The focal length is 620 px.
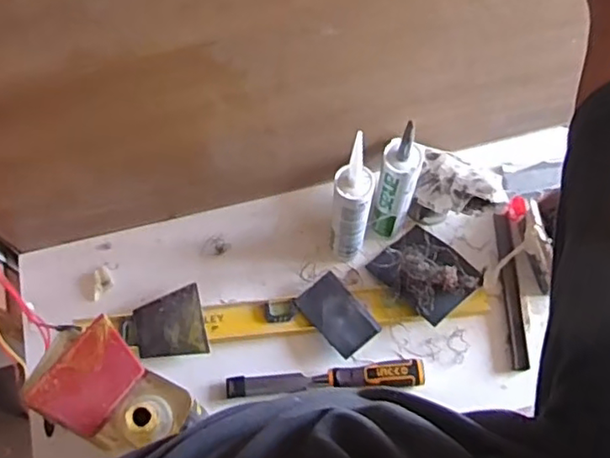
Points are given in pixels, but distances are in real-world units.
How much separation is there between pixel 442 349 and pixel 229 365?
0.995 feet

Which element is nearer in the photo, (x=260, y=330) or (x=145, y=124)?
(x=145, y=124)

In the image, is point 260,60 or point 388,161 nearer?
point 260,60

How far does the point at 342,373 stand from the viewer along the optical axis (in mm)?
842

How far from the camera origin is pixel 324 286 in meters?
0.891

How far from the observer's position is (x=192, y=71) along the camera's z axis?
662mm

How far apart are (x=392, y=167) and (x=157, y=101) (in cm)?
29.1

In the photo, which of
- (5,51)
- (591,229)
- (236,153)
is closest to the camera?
(591,229)

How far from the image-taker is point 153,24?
59.0 centimetres

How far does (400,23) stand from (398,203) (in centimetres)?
24.2

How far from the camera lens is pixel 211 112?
73.7 centimetres

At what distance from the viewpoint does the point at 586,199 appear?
9.48 inches

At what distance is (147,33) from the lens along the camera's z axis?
59.5cm

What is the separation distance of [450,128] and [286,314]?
14.71 inches

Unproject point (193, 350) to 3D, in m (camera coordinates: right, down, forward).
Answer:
(-0.155, 0.168, 0.860)

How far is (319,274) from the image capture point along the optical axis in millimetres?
910

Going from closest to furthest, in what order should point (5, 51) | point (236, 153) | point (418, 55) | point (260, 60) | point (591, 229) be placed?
point (591, 229)
point (5, 51)
point (260, 60)
point (418, 55)
point (236, 153)

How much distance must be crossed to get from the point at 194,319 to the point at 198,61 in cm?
38.0

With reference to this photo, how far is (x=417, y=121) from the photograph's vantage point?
972 millimetres

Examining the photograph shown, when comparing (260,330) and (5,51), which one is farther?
(260,330)

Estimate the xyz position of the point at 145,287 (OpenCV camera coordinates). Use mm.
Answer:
(-237, 87, 924)

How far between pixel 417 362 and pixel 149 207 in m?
0.449

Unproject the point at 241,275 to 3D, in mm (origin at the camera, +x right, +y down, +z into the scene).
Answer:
(-96, 70, 932)
